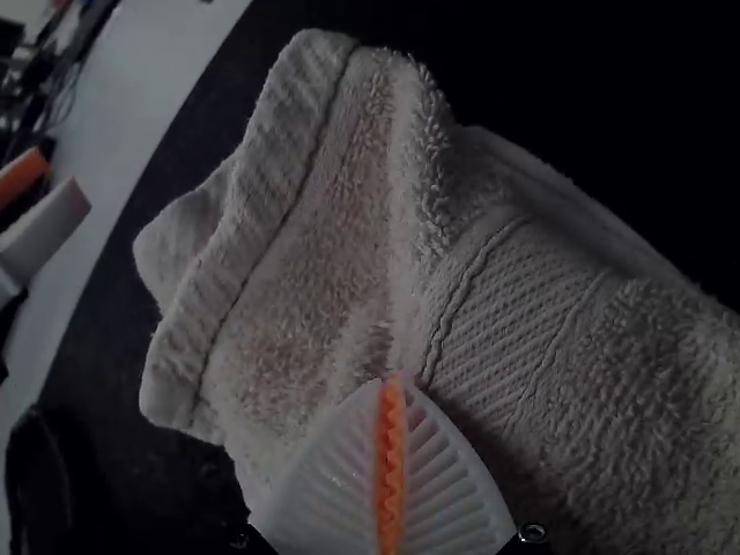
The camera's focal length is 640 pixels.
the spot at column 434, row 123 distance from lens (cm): 14.2
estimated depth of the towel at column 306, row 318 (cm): 14.9
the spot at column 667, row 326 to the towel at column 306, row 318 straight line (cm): 8.2
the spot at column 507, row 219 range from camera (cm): 13.1
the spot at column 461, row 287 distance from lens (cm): 12.7
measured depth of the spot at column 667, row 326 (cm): 10.7
